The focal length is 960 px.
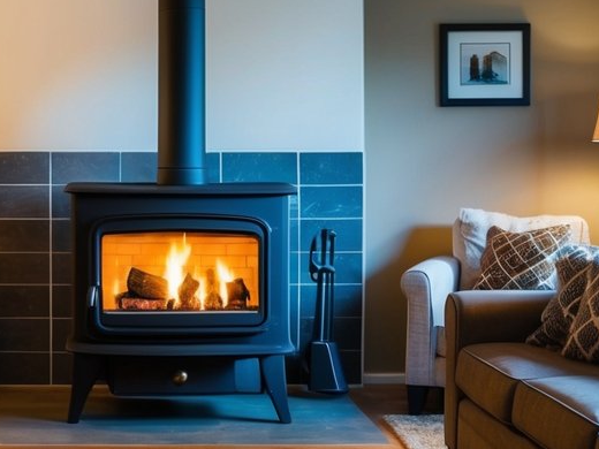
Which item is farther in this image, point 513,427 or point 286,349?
point 286,349

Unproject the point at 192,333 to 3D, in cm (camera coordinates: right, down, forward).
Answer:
(-43, 44, 386)

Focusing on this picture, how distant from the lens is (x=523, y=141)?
16.1ft

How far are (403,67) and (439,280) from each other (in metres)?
1.18

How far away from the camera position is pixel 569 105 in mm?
4949

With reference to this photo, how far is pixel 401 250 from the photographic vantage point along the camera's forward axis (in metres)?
4.84

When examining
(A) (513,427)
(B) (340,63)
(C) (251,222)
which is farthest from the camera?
(B) (340,63)

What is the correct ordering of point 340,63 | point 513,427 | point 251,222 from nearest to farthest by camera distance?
point 513,427
point 251,222
point 340,63

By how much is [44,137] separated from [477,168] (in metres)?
2.12

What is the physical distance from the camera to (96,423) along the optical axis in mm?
3909

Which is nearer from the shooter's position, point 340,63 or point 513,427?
point 513,427

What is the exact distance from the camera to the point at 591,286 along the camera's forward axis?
3.01 metres

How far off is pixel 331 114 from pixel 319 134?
108mm

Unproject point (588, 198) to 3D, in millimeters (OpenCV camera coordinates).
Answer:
(1408, -133, 4976)

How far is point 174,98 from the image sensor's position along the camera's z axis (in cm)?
391

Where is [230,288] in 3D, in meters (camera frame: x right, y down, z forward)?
(-0.29, 0.27, 4.04)

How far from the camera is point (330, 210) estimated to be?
15.4 feet

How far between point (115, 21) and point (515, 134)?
2.04 metres

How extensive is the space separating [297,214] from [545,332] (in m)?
1.74

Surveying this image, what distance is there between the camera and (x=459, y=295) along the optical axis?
11.0 ft

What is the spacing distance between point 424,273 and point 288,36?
132 cm

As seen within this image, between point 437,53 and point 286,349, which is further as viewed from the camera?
point 437,53

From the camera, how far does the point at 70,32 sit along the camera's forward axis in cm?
444
